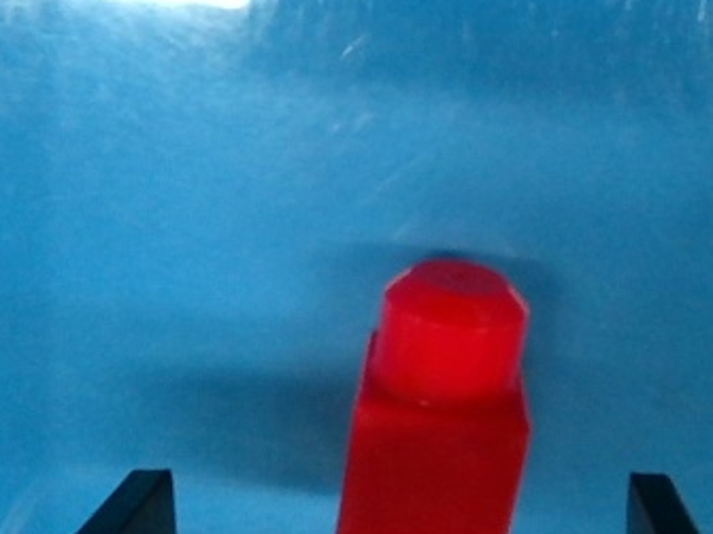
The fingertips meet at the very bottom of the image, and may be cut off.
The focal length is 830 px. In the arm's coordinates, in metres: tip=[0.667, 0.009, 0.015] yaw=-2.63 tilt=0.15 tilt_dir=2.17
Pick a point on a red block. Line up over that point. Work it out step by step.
Red block: at (435, 432)
Going straight down, the gripper lands at: (399, 527)
Gap right in the picture ≈ 0.008 m
Gap up in the picture ≈ 0.026 m
Picture right, in the arm's axes = (cos(yaw), sin(yaw)) = (cos(-2.63), sin(-2.63)) = (-0.872, -0.490)
Picture up, in the arm's axes = (-sin(yaw), cos(yaw)) = (0.490, -0.872)
Move = gap right × picture right + gap up × picture up = 0.008 × (-0.872, -0.490) + 0.026 × (0.490, -0.872) = (0.006, -0.027) m
New position = tip + move = (0.667, 0.009) + (0.006, -0.027) = (0.673, -0.018) m
Length of the move = √(0.006² + (-0.027)²) = 0.028 m
Lined up before moving (within 0.02 m)? 0.028 ≥ 0.02, so no
